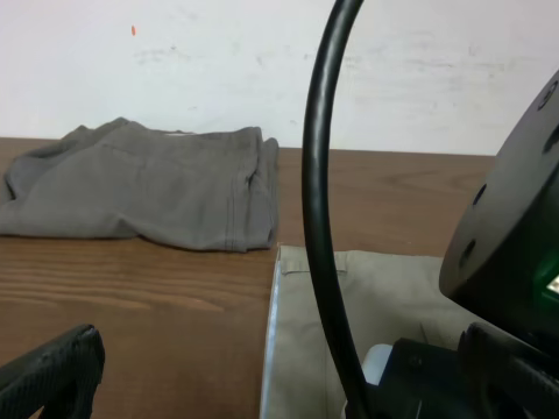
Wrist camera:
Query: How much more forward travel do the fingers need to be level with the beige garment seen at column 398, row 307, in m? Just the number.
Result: 0.188
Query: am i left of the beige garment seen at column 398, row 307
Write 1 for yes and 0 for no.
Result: 1
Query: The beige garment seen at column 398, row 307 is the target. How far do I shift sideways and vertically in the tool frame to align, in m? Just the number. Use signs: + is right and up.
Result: 0.101, -0.150
